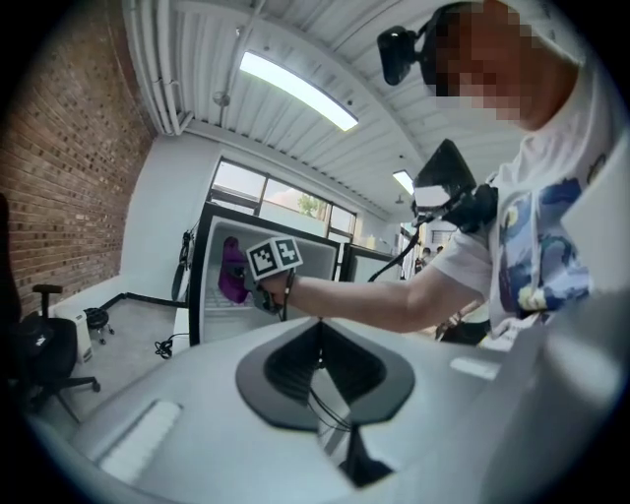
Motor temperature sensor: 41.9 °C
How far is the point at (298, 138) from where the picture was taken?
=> 189.1 cm.
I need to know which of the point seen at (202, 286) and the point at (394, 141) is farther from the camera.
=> The point at (394, 141).
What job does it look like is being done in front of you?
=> Handling a purple item in a compartment
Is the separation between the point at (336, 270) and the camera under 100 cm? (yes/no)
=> Yes.
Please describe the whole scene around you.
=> The wide fisheye view shows an indoor room with a brick wall on the left, a white ribbed ceiling with bright lights, and windows at the back. On the right, a person wearing head-mounted gear stretches an arm with a marker cube at the wrist towards a purple item in an open compartment. Black office chair parts are visible on the left, and dark gripper jaws are at the bottom.
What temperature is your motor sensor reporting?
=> 41.9 °C
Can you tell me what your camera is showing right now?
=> A person in a patterned white T-shirt is reaching into an open box-like compartment in a room with a brick wall, seen through a fisheye lens with dark gripper jaws in front.
